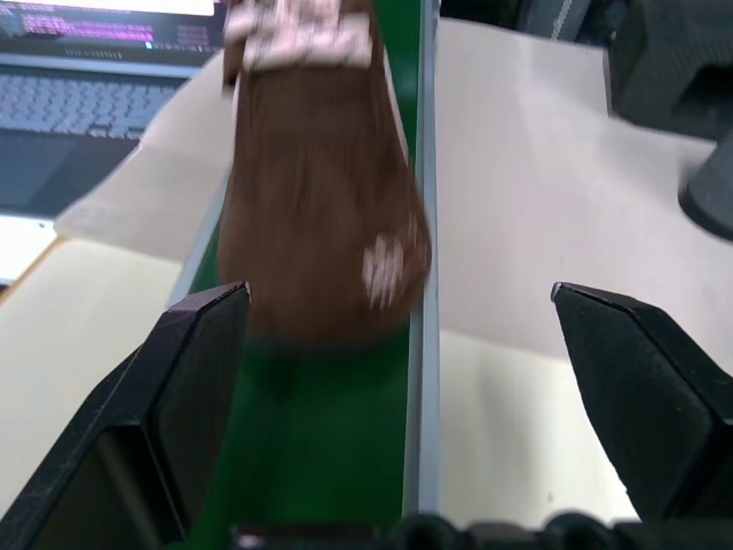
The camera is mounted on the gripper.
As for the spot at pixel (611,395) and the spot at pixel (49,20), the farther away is the spot at pixel (49,20).
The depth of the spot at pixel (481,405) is 211 mm.
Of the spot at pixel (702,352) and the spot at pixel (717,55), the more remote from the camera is the spot at pixel (717,55).
